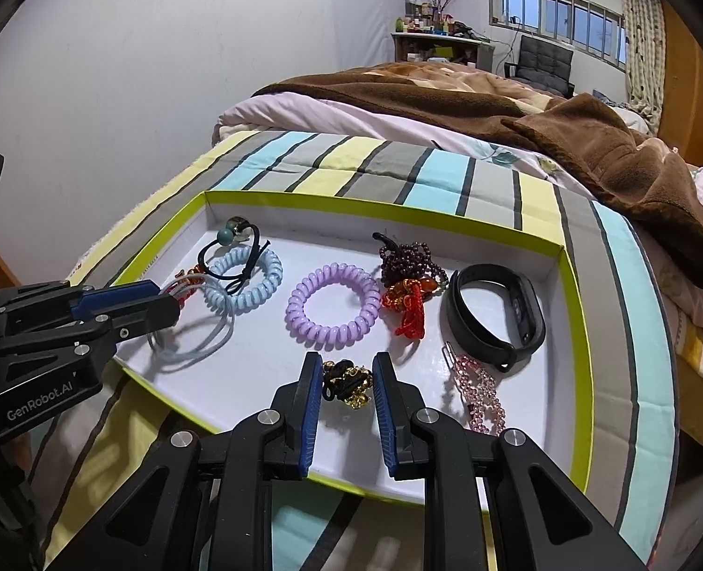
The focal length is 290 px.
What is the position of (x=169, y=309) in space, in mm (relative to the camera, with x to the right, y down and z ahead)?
(-98, 13, 132)

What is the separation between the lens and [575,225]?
0.210 meters

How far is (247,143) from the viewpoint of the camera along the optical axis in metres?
0.353

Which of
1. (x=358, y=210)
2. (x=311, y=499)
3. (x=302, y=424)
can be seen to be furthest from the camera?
(x=358, y=210)

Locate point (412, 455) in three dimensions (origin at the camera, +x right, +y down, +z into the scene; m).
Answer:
(0.016, 0.044, 0.065)

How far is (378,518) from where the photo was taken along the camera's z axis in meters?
0.094

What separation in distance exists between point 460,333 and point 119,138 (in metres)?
1.320

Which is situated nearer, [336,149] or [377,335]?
[377,335]

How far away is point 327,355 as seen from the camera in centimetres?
14.6

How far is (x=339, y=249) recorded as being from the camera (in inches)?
7.71

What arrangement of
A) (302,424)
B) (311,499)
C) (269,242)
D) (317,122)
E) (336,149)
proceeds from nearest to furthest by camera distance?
(302,424) < (311,499) < (269,242) < (336,149) < (317,122)

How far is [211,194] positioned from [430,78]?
87.2 cm

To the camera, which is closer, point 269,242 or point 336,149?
point 269,242

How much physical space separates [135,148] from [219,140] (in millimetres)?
619

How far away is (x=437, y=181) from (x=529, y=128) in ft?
1.161

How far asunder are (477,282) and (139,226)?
332mm

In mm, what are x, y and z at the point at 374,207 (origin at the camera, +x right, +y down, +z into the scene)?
(15, -50, 181)

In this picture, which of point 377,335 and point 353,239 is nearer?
point 377,335

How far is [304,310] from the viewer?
0.545 feet

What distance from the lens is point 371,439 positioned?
117mm

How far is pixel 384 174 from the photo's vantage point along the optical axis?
261 mm

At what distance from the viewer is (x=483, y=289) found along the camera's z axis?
0.167m

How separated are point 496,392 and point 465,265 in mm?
87
